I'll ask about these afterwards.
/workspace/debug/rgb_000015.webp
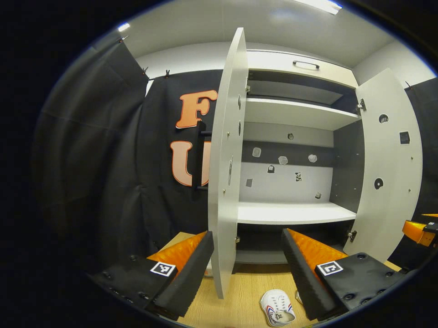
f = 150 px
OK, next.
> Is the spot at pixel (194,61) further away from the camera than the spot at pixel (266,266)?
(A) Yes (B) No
(A) Yes
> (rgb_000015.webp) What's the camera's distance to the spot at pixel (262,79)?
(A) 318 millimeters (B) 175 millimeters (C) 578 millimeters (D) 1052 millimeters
(C) 578 millimeters
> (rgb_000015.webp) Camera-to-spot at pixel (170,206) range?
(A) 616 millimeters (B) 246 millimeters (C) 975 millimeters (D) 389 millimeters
(C) 975 millimeters
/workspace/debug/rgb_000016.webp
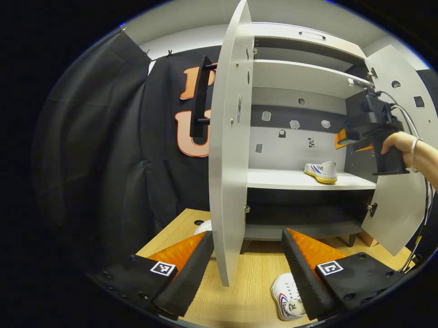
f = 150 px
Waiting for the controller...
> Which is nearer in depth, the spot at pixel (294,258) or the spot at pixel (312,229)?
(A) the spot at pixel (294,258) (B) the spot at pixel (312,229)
(A) the spot at pixel (294,258)
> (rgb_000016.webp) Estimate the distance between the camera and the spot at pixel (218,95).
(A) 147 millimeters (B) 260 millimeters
(A) 147 millimeters
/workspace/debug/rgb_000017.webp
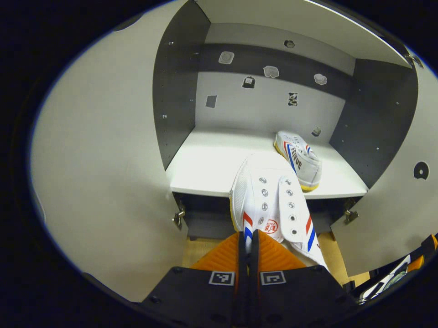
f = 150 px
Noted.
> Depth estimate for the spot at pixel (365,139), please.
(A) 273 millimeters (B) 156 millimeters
(A) 273 millimeters
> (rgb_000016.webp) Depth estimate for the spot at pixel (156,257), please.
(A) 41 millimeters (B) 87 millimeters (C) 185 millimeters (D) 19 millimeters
(B) 87 millimeters
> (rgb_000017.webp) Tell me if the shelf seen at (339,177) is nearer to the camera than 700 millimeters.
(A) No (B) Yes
(B) Yes
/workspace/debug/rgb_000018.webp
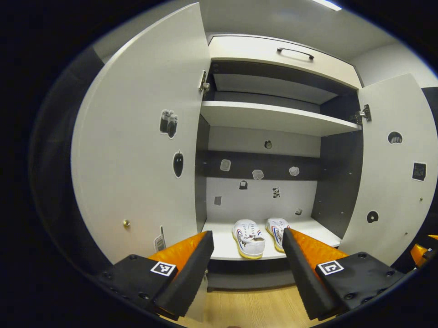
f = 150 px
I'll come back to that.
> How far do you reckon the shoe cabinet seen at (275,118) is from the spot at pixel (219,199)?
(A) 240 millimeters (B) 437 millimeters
(B) 437 millimeters
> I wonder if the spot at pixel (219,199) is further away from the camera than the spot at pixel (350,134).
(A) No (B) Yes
(B) Yes
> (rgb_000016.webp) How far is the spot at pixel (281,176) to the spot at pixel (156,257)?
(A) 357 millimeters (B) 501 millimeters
(B) 501 millimeters
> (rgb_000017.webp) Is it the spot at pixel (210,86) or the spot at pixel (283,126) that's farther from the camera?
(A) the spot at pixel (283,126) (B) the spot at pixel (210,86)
(A) the spot at pixel (283,126)
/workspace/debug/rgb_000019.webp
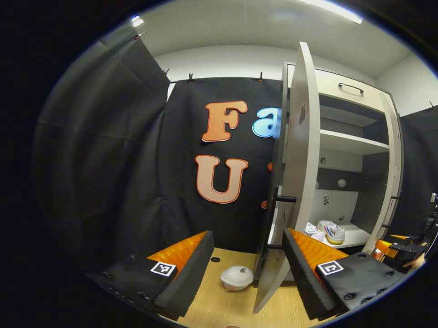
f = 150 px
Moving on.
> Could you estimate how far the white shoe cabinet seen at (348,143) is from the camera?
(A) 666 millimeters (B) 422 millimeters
(B) 422 millimeters
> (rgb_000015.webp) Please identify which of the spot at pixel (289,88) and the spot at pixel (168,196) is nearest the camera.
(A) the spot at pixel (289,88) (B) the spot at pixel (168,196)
(A) the spot at pixel (289,88)
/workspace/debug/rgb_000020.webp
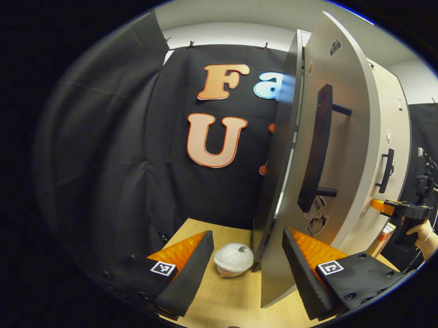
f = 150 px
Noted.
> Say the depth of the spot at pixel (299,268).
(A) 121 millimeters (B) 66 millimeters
(B) 66 millimeters
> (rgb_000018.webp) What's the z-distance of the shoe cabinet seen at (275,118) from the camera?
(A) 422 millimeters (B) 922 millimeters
(A) 422 millimeters
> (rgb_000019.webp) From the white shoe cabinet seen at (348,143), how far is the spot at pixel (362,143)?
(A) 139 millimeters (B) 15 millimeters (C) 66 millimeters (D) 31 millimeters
(C) 66 millimeters
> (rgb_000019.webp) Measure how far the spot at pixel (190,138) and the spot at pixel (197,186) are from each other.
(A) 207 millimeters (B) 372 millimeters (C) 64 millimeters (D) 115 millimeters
(B) 372 millimeters
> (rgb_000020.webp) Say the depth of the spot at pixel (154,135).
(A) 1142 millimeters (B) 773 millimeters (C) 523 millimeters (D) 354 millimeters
(B) 773 millimeters
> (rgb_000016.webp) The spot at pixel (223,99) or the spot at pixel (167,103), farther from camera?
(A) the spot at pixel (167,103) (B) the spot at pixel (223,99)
(A) the spot at pixel (167,103)
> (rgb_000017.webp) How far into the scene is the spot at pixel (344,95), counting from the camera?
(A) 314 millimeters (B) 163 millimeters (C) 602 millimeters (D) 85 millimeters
(A) 314 millimeters
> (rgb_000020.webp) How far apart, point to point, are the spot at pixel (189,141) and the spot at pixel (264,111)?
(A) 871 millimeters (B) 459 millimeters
(B) 459 millimeters
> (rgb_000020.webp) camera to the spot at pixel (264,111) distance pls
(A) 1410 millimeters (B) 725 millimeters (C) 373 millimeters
(B) 725 millimeters
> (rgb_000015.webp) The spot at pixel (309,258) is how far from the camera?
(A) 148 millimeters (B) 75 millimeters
(B) 75 millimeters
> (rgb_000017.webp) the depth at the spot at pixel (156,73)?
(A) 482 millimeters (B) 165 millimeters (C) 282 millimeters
(B) 165 millimeters
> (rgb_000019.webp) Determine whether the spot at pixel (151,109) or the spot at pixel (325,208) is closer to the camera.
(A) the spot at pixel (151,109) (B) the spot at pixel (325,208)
(B) the spot at pixel (325,208)
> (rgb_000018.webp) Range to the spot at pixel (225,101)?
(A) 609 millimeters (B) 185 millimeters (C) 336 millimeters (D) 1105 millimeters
(A) 609 millimeters
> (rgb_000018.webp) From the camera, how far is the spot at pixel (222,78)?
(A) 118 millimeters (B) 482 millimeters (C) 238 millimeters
(B) 482 millimeters
